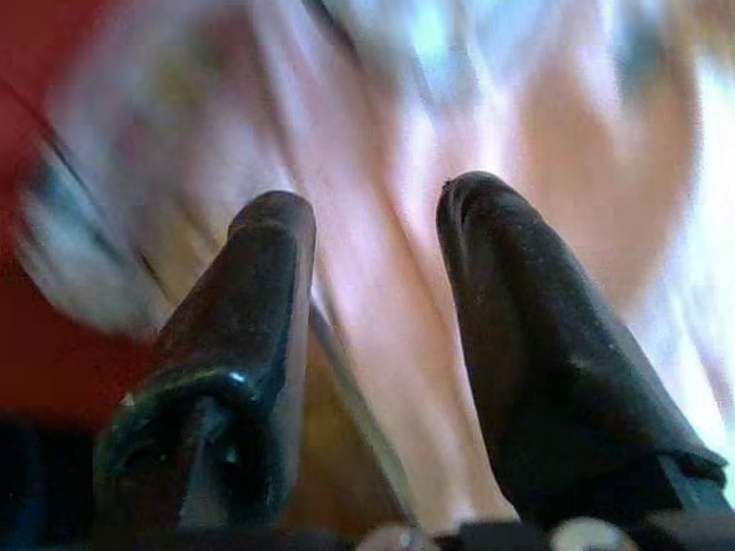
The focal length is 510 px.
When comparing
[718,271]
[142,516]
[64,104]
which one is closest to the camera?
[142,516]

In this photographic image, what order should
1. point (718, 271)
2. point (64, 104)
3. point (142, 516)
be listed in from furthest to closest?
point (64, 104), point (718, 271), point (142, 516)

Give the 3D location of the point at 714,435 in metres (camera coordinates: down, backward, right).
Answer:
(0.079, -0.247, 0.172)

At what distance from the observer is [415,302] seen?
0.251m

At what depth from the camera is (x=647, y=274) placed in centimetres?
22.1

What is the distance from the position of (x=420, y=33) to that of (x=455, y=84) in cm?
3.0

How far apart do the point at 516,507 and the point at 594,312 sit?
0.032 m

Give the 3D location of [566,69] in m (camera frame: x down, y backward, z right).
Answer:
(-0.104, -0.247, 0.100)

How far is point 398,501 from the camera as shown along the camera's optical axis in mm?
283

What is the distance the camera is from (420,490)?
277mm

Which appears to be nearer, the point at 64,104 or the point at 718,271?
the point at 718,271

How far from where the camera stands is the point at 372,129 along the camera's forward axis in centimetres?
25.0

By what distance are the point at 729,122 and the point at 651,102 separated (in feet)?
0.106

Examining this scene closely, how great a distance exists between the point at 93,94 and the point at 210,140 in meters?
0.084

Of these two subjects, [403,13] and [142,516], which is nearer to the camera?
[142,516]

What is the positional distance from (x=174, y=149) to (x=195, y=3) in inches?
3.38

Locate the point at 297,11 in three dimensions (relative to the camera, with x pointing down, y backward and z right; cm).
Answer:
(-13.2, -24.6, -3.5)

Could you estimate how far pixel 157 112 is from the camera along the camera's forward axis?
0.299 m

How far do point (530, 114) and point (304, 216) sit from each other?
7.79 inches

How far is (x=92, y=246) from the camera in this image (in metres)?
0.326

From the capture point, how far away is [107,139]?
0.302 meters

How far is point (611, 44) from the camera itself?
0.243m
